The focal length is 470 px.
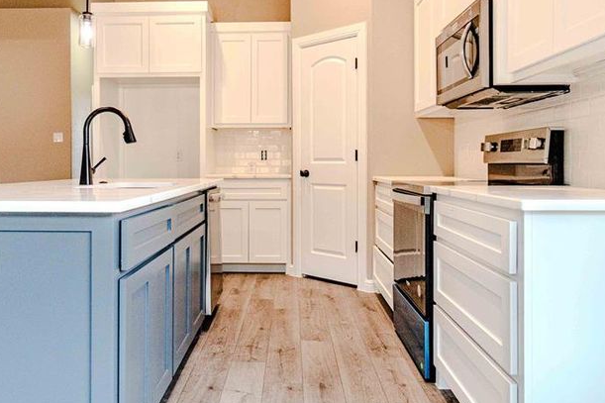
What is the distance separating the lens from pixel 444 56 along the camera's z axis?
283 cm

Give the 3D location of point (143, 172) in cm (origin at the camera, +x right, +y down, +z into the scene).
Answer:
(-169, -31, 492)

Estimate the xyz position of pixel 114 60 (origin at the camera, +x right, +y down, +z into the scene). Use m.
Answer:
(-1.76, -1.31, 4.25)

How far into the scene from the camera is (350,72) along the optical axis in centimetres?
384

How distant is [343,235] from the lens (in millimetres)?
3957

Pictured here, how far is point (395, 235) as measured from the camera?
113 inches

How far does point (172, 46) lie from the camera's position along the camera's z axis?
13.9 ft

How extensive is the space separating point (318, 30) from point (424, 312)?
8.79 feet

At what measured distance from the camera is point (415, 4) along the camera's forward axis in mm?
3622

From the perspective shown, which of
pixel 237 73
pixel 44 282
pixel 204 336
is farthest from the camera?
pixel 237 73

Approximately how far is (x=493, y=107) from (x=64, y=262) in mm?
2434

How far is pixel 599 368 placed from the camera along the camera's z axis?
4.69 feet

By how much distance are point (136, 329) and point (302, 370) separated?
3.43 feet

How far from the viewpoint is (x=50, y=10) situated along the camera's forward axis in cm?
604

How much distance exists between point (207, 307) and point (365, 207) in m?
1.51

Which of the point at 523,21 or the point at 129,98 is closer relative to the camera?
the point at 523,21

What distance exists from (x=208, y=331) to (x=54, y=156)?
450cm

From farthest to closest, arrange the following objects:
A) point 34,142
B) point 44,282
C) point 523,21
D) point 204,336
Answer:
1. point 34,142
2. point 204,336
3. point 523,21
4. point 44,282

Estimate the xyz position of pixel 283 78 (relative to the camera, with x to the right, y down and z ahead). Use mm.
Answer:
(-181, -1171, 4441)

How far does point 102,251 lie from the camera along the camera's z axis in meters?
1.33

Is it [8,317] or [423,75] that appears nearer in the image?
[8,317]

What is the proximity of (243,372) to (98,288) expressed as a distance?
45.6 inches

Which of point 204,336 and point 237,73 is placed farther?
point 237,73
